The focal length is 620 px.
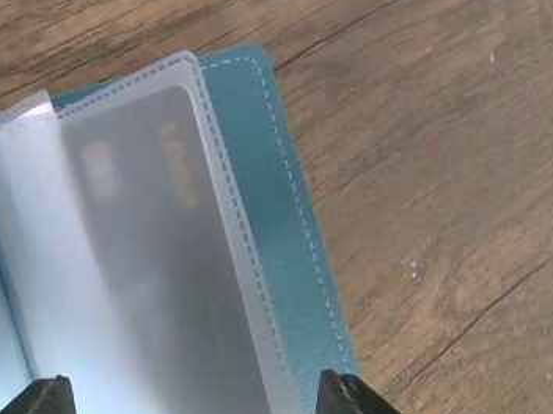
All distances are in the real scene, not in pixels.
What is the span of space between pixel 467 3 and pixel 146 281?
0.156 meters

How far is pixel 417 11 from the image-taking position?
0.206 metres

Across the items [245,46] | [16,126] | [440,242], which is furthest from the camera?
[440,242]

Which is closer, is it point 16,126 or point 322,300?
point 16,126

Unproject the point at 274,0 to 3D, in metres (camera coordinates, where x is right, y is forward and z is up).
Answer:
(-0.001, 0.177, 0.060)

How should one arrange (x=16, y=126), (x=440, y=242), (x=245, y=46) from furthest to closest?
(x=440, y=242)
(x=245, y=46)
(x=16, y=126)

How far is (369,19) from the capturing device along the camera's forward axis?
0.640 feet

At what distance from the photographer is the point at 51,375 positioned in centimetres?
13.1

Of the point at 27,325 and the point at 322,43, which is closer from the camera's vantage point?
the point at 27,325

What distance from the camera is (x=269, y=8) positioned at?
176mm

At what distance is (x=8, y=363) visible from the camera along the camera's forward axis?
126 millimetres

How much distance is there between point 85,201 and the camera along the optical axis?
0.124 meters

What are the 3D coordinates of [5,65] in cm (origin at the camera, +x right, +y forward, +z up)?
(-6.4, 13.7, 3.4)

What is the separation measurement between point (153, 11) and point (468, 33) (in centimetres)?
11.4

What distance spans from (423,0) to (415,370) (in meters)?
0.119

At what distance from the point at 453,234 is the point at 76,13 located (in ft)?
0.445

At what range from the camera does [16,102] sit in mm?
136

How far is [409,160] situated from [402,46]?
3.7 cm

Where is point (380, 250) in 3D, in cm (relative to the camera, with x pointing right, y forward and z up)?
(3.1, 19.3, -1.3)

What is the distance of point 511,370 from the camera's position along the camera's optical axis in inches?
8.68

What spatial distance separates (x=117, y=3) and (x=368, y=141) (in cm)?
8.6

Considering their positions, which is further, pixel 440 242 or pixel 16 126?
pixel 440 242

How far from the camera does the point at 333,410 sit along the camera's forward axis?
0.090 metres
